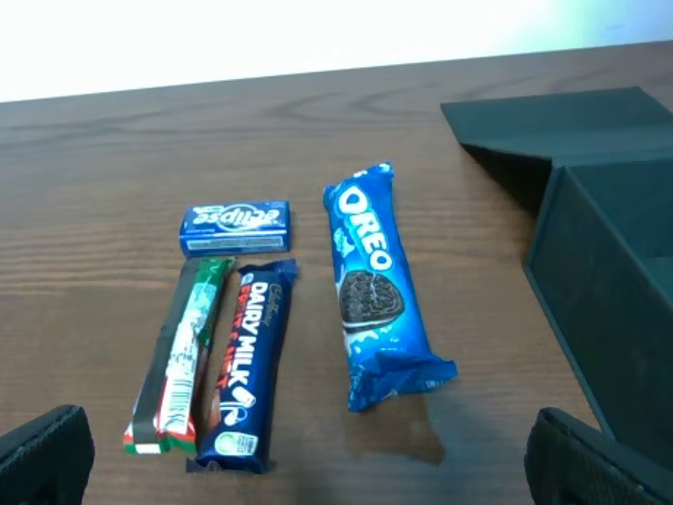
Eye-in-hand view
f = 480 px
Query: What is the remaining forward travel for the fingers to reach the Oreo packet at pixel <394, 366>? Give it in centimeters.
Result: About 11.4cm.
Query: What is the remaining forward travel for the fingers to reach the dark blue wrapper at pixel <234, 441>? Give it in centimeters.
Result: About 9.5cm.
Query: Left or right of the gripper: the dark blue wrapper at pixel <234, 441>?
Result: Left.
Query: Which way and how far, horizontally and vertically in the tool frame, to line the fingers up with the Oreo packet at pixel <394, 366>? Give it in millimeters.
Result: 43mm right, 73mm down.
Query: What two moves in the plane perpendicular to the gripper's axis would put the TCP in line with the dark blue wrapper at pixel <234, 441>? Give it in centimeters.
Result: 3.3cm left, 10.2cm down.
